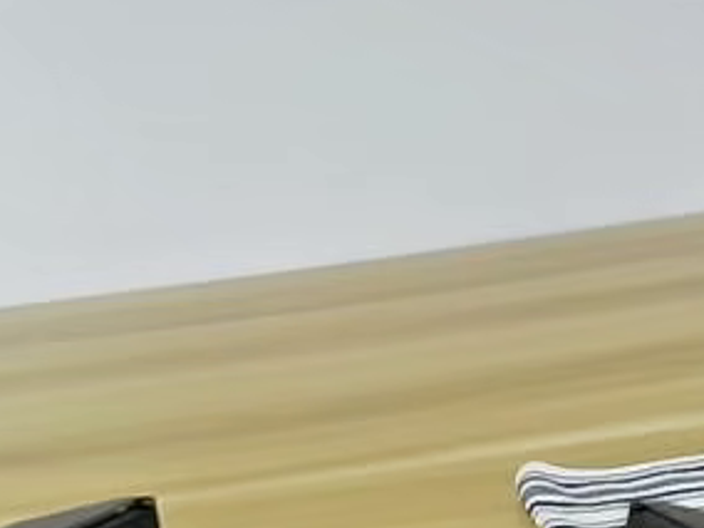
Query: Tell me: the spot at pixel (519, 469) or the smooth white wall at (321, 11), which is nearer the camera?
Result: It looks like the spot at pixel (519, 469) is nearer.
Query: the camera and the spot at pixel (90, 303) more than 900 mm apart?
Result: No.
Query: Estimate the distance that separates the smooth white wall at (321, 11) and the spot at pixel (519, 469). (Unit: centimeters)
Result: Estimated: 42.6 cm.
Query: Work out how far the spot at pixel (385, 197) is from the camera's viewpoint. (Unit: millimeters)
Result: About 666 mm from the camera.
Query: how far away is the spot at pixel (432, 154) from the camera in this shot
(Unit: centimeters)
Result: 66.3 cm.
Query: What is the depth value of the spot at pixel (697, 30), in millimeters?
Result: 660 mm.
